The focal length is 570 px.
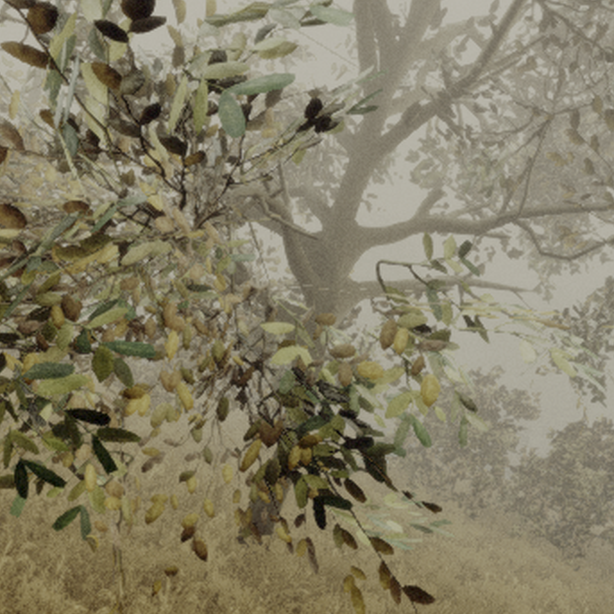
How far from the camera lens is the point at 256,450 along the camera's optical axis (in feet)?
8.46

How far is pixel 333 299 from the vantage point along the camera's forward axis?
7.21 metres

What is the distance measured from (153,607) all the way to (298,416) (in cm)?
195

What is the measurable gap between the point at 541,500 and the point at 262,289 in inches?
489

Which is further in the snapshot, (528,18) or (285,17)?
(528,18)

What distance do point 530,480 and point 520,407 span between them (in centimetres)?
173

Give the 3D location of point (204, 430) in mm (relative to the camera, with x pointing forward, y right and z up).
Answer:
(12937, -2284, -2785)

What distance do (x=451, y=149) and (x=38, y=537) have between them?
8.75m

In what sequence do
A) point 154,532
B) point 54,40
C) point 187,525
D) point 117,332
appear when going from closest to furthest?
1. point 54,40
2. point 117,332
3. point 187,525
4. point 154,532

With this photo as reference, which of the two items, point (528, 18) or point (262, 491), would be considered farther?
point (528, 18)

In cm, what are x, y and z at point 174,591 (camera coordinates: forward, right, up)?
(446, -102, -221)

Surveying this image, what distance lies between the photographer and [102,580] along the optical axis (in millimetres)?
4824

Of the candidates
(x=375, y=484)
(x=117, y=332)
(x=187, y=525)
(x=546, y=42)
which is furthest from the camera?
(x=375, y=484)

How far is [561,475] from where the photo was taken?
11.8 m

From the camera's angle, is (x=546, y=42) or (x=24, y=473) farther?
(x=546, y=42)

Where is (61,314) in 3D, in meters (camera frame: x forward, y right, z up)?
(2.27, -0.96, -0.03)

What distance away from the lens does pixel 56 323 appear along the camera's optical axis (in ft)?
7.36

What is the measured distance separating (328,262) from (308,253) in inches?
12.1

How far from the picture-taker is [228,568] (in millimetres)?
5929

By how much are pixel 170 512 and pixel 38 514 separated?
2.49 meters

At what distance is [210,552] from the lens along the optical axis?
5748 millimetres

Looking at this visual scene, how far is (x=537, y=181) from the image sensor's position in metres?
9.74

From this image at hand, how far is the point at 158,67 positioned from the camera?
3423 millimetres
